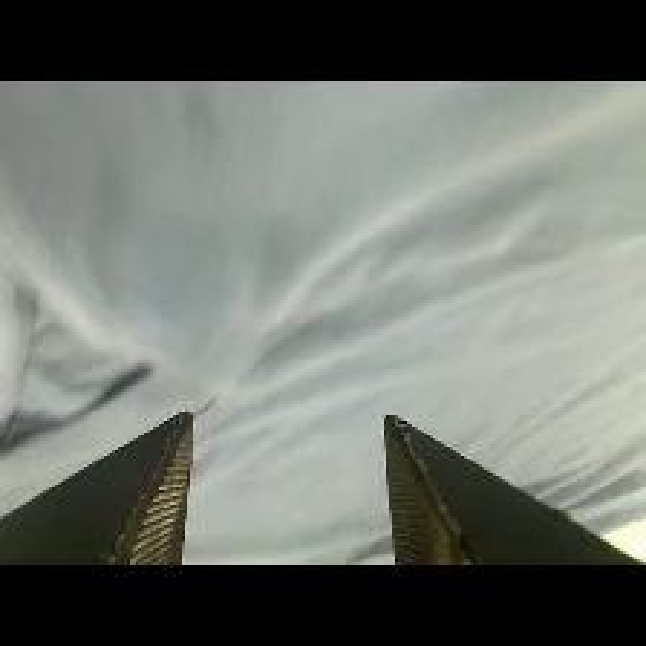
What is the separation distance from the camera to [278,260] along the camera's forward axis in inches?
8.13

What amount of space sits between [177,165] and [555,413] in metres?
0.225

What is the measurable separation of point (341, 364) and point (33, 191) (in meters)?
0.123

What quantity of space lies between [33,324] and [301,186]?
0.083 m

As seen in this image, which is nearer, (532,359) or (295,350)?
(295,350)

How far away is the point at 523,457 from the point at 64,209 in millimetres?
253

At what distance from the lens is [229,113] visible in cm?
17.0

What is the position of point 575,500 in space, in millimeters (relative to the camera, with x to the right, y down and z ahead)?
(155, 94, 391)

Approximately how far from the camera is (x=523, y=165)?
0.701 feet

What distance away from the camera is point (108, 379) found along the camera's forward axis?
0.704 ft

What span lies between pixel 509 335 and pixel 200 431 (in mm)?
124

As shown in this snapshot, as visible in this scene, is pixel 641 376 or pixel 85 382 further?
pixel 641 376

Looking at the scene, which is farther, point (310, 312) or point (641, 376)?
point (641, 376)

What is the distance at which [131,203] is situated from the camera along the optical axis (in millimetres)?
177

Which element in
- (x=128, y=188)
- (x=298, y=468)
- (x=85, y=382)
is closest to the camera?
(x=128, y=188)

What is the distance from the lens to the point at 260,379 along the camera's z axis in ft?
0.784

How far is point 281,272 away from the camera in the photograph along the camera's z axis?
0.210 metres

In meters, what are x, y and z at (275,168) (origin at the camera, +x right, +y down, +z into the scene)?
(-0.007, -0.044, 0.184)

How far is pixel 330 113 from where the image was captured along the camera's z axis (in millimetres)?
179

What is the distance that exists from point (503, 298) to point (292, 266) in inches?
3.48

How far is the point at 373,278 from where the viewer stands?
225 mm

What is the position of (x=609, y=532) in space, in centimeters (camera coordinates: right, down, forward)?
(19.6, 12.6, 44.0)

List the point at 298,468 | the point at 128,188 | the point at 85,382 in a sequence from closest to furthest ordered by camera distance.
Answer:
the point at 128,188 → the point at 85,382 → the point at 298,468
